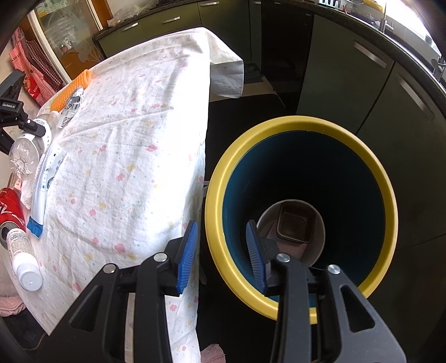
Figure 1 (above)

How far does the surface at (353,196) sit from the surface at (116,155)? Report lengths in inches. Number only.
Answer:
11.9
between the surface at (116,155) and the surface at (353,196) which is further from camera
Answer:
surface at (353,196)
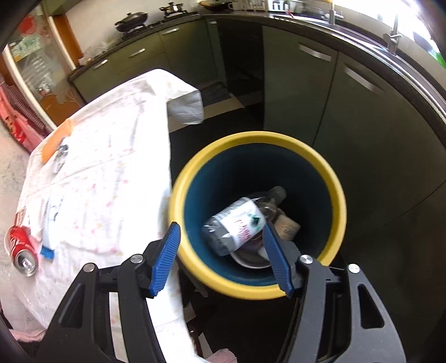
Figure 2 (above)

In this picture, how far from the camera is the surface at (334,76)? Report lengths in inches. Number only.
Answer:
13.0
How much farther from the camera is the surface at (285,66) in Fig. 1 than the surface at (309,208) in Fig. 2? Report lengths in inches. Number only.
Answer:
20.5
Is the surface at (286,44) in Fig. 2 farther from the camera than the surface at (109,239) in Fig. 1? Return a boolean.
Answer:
true
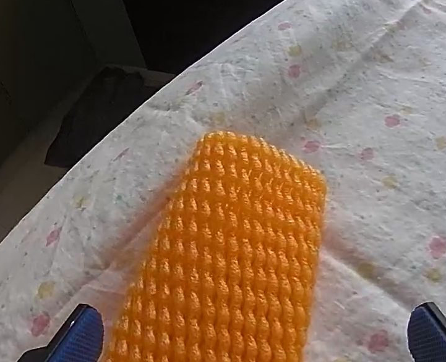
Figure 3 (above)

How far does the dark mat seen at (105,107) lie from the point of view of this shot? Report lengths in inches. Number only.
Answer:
55.1
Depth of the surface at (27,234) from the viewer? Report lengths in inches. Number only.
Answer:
6.3
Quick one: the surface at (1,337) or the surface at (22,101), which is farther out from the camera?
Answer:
surface at (22,101)
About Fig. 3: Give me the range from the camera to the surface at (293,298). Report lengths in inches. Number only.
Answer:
4.7
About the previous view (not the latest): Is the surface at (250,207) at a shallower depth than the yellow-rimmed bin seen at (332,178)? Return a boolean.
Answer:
false
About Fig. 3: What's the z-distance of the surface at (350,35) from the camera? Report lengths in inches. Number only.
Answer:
8.4
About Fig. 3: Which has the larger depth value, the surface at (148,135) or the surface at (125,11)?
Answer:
surface at (125,11)
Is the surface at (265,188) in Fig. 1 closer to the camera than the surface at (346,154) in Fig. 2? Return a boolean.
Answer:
true
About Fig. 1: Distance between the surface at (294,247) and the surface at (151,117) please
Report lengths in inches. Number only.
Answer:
11.2
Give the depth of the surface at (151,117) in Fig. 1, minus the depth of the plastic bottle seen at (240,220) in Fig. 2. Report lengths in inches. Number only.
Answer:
-4.3
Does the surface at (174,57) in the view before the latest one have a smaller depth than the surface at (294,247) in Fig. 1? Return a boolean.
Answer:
false
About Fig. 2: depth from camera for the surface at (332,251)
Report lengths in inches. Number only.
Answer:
6.1
